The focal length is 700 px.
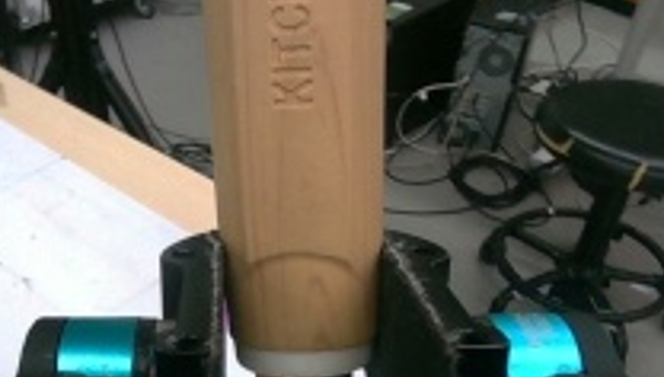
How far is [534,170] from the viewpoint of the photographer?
5.966 feet

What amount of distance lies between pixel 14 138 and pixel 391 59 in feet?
4.028

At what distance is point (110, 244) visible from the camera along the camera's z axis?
0.552 meters

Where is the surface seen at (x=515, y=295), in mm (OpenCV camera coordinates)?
(347, 209, 1389)

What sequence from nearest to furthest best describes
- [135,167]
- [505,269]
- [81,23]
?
1. [135,167]
2. [505,269]
3. [81,23]

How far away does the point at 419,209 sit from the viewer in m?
1.740

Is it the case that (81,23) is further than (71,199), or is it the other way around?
(81,23)

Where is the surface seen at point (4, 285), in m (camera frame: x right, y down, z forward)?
(-0.253, 0.074, 0.503)

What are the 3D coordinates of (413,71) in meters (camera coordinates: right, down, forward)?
(0.198, -0.293, 1.868)

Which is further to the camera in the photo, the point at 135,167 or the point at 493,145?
the point at 493,145

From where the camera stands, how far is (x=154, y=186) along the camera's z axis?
2.096ft

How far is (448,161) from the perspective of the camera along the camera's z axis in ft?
6.317

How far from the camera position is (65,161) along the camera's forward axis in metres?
0.646

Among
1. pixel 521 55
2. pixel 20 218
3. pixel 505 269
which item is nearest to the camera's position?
pixel 20 218

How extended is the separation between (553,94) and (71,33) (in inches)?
39.11

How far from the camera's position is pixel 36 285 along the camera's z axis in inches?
19.91

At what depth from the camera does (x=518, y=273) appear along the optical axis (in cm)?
151.0

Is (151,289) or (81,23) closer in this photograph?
(151,289)

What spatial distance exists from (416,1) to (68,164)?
4.446 ft

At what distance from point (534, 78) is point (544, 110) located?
1080 millimetres

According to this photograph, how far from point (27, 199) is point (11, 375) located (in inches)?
8.10

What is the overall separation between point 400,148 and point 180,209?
137.7cm

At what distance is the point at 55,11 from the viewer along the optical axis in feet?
4.961
